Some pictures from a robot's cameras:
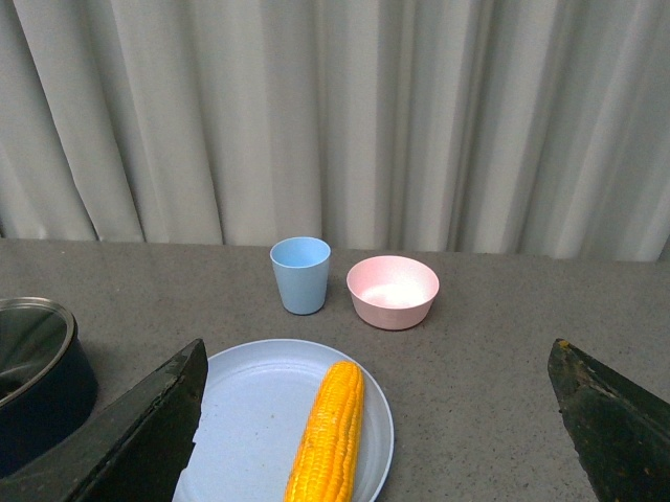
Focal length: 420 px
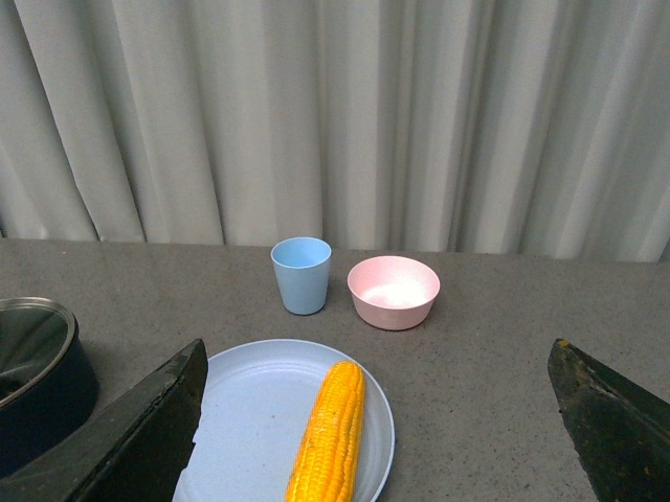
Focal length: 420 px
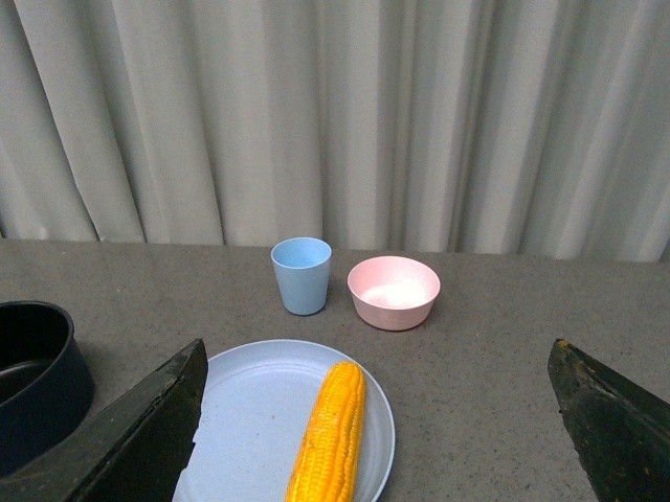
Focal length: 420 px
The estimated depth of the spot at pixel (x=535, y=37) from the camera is 0.541 m.
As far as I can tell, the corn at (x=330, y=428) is 0.344 m from the camera.
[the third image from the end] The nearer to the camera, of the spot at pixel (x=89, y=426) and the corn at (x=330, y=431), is the spot at pixel (x=89, y=426).
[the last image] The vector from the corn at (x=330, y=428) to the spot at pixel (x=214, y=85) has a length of 0.502 m.
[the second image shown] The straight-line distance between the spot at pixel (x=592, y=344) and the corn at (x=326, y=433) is 0.357 m.
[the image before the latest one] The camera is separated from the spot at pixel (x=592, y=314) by 0.551 m.
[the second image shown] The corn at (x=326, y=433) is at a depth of 0.341 m.
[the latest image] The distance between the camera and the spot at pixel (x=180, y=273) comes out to 0.654 m.
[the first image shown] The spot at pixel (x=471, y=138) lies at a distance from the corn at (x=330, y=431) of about 0.492 m.
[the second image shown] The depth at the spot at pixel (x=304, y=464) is 0.318 m.
